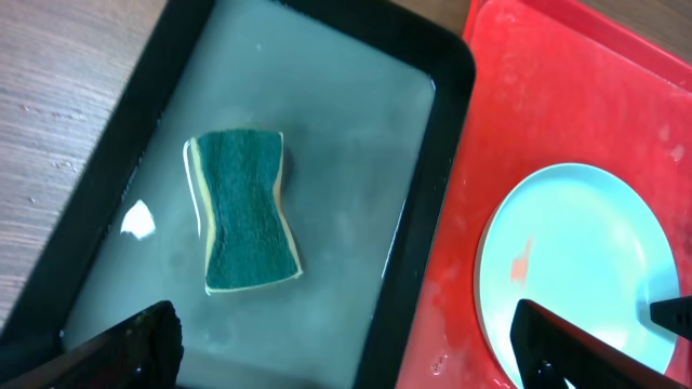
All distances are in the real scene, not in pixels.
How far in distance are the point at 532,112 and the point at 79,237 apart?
1.083ft

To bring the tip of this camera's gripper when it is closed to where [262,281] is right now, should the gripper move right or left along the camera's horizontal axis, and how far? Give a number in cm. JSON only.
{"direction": "left", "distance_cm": 4.5}

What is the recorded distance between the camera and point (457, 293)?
0.25 m

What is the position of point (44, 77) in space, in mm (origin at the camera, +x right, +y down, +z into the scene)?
(-179, -70, 206)

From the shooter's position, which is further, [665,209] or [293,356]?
[665,209]

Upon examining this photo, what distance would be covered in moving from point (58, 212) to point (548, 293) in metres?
0.34

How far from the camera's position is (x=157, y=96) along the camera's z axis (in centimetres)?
20.6

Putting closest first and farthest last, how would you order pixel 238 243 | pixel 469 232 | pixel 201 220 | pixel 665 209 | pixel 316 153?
pixel 238 243, pixel 201 220, pixel 316 153, pixel 469 232, pixel 665 209

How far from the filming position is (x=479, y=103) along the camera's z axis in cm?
28.2

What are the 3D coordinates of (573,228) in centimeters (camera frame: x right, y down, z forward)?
(18.7, 2.7, 28.6)

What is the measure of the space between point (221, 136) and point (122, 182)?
65mm

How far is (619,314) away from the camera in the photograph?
28.6 centimetres

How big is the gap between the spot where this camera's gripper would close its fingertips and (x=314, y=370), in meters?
0.15

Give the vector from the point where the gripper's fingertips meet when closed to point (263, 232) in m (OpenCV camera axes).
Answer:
(-0.045, -0.013, 0.100)

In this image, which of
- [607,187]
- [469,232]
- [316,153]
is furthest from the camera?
[607,187]

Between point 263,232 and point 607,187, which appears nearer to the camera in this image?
point 263,232

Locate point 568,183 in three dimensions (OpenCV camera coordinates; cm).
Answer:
(18.3, -1.0, 28.7)

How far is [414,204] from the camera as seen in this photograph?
24.1cm

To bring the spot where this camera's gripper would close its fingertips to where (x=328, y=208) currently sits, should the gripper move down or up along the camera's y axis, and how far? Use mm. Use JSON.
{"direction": "up", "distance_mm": 25}

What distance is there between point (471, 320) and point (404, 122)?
15.2cm

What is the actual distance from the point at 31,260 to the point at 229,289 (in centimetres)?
11.2

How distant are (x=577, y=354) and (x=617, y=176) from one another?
1.038 feet

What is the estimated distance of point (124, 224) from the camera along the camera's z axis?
20.5 centimetres

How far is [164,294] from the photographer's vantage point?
205 mm

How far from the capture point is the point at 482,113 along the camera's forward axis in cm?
28.1

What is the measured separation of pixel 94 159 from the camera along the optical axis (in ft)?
0.56

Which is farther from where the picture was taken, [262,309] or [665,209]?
[665,209]
